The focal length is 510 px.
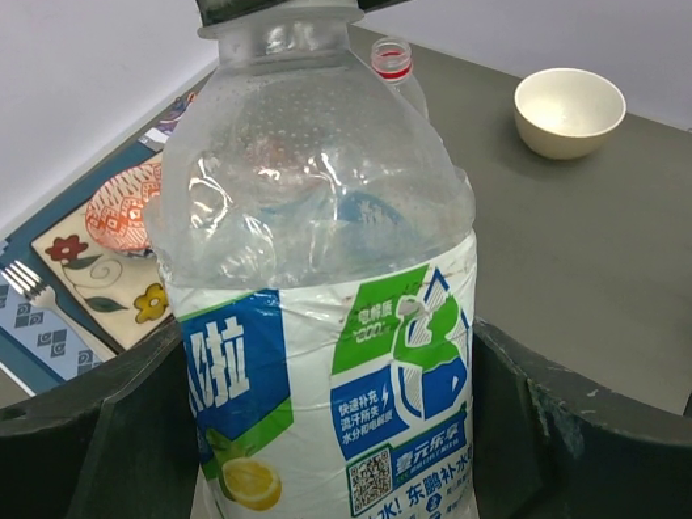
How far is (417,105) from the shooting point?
0.415 meters

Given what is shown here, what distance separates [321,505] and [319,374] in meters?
0.027

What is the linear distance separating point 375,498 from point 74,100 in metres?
0.693

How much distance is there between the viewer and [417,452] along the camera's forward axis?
0.102m

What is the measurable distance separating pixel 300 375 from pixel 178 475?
49 mm

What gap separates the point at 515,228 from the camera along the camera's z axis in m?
0.556

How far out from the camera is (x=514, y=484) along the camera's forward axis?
101 mm

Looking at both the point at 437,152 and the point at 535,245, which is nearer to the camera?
the point at 437,152

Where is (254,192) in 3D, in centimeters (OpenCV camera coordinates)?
(-1.6, -1.2, 8.9)

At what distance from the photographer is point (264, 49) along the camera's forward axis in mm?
98

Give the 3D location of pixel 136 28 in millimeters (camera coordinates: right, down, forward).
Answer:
(-280, -310, 670)

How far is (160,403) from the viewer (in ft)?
0.342

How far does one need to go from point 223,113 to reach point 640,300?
1.673 feet

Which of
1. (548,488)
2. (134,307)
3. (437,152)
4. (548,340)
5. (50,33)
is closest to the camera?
(548,488)

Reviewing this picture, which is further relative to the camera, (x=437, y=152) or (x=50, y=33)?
(x=50, y=33)

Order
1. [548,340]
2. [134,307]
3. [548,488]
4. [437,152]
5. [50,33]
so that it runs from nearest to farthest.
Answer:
1. [548,488]
2. [437,152]
3. [548,340]
4. [134,307]
5. [50,33]

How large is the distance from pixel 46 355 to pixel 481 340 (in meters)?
0.519

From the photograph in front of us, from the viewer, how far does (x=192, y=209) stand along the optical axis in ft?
0.300

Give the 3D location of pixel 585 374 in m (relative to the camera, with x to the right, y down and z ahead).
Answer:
(0.214, 0.103, 0.463)

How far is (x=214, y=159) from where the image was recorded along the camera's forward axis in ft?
0.304

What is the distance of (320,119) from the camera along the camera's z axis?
9.5 centimetres

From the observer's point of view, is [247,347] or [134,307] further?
[134,307]

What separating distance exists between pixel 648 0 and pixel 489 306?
1.346 feet
